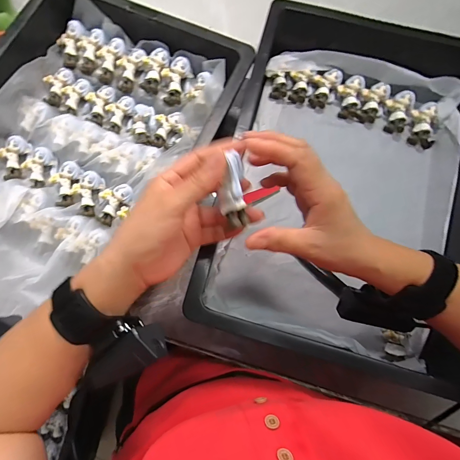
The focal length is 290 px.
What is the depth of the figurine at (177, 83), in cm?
42.2
